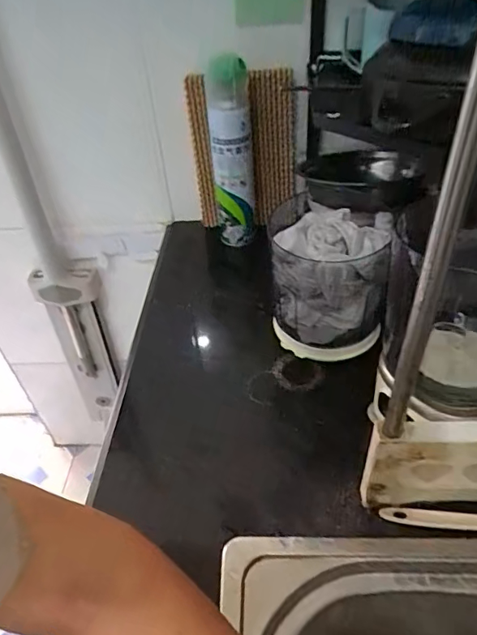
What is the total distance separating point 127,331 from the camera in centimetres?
104.6

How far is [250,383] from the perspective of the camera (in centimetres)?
104.2

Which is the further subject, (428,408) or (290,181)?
(290,181)

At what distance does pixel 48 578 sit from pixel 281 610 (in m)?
0.25

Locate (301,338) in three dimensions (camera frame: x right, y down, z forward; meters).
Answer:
(0.081, 0.028, 0.600)

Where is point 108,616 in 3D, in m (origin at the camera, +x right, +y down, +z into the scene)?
(-0.074, 0.170, 0.266)

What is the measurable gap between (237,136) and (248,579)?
57.0cm

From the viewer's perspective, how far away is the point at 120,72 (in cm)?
76.2

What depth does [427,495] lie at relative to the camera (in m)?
0.45

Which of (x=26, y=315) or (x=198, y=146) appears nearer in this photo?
(x=198, y=146)

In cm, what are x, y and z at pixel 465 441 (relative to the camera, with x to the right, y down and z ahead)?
(19.1, 10.4, 39.4)

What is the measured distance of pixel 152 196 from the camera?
86.9 centimetres

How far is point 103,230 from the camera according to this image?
3.006ft

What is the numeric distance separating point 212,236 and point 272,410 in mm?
433

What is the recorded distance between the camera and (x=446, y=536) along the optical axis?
1.466 feet

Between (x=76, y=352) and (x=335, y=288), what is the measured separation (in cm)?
74.0

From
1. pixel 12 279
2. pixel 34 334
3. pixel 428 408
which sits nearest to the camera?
pixel 428 408

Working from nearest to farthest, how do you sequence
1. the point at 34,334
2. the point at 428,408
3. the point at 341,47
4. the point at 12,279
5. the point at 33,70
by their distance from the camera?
the point at 428,408 < the point at 341,47 < the point at 33,70 < the point at 12,279 < the point at 34,334

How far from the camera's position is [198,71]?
0.66 m

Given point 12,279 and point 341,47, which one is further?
point 12,279

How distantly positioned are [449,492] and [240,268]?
552 millimetres

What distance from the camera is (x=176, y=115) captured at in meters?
0.74

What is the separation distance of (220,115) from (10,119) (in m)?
0.33
